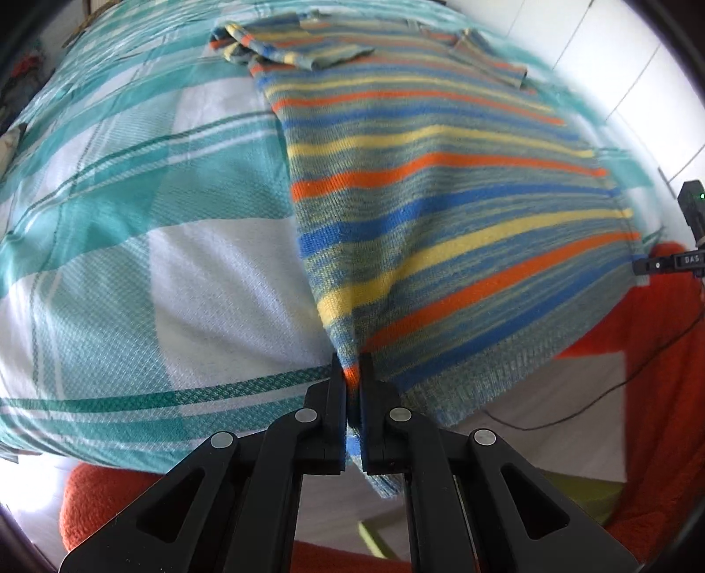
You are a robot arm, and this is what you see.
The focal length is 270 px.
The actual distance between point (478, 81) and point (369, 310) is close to 10 in.
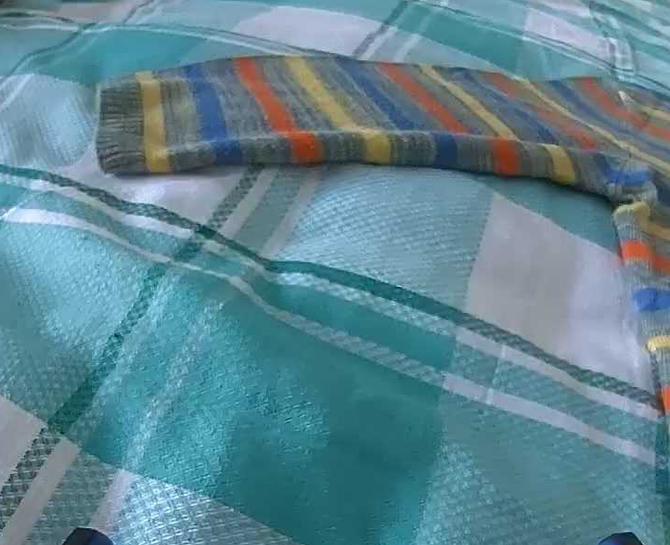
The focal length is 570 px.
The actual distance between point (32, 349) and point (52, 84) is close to 7 in.
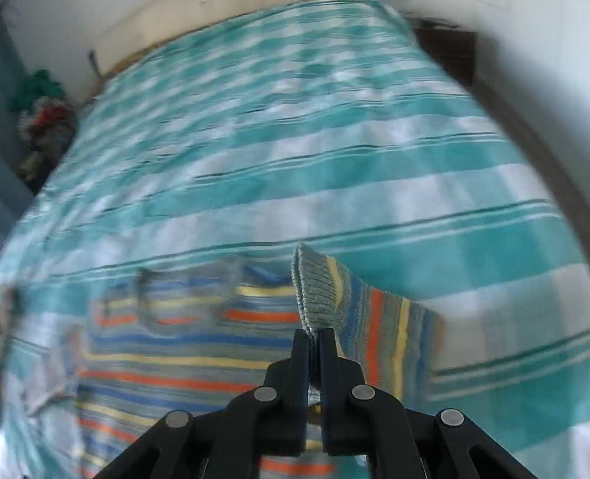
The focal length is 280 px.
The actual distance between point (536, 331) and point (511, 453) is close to 5 in.
